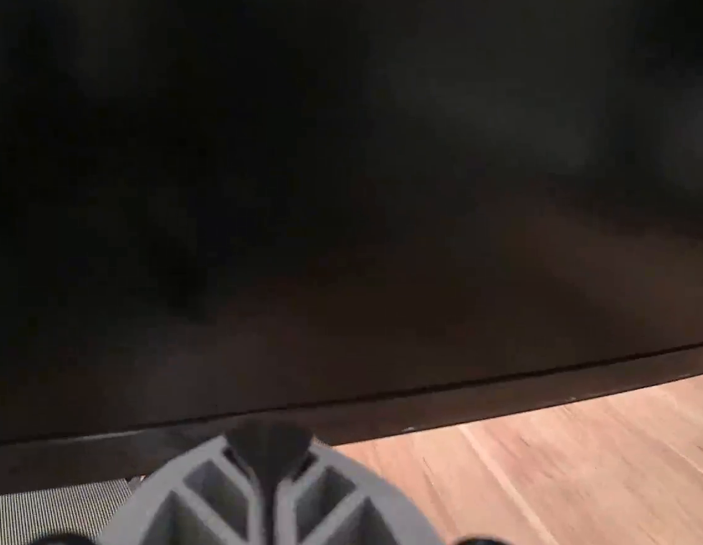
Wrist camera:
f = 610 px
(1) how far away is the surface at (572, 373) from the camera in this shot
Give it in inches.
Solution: 7.6
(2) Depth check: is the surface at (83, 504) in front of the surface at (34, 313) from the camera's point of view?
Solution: Nope
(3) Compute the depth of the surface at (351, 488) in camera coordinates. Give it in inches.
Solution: 3.8
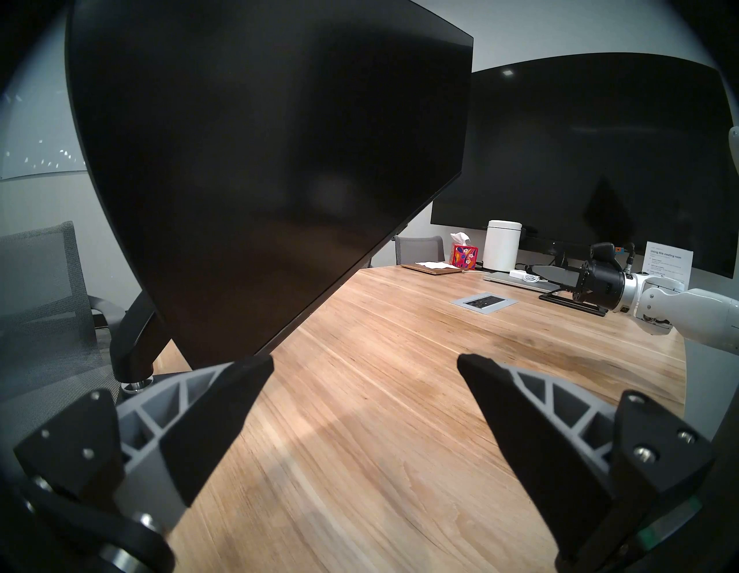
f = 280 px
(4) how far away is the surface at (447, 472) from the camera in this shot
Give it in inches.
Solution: 10.5
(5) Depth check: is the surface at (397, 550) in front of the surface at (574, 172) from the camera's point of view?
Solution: Yep
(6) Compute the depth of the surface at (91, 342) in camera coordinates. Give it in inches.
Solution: 30.4
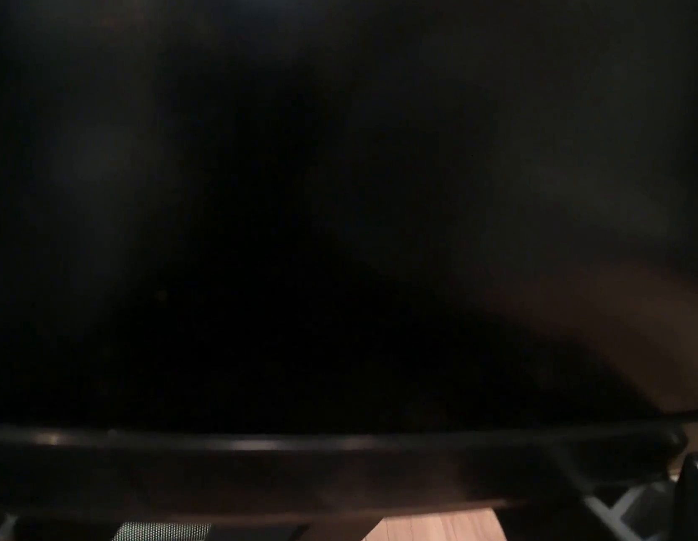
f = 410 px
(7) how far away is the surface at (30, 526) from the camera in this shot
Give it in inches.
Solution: 1.9
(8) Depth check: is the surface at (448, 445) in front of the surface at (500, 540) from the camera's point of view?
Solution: Yep
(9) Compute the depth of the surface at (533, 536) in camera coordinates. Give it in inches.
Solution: 2.8
